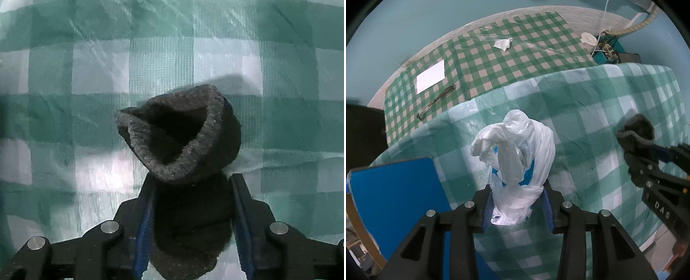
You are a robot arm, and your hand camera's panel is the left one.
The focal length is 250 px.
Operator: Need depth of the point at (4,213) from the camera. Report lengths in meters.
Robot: Estimated at 0.15 meters.
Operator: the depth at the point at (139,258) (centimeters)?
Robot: Somewhere near 7 centimeters.
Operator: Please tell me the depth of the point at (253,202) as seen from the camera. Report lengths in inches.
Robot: Around 4 inches.
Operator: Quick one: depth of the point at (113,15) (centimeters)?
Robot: That's 12 centimeters.
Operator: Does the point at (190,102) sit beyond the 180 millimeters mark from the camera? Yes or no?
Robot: no
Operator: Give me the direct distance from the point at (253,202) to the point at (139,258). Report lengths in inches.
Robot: My estimate is 2 inches.
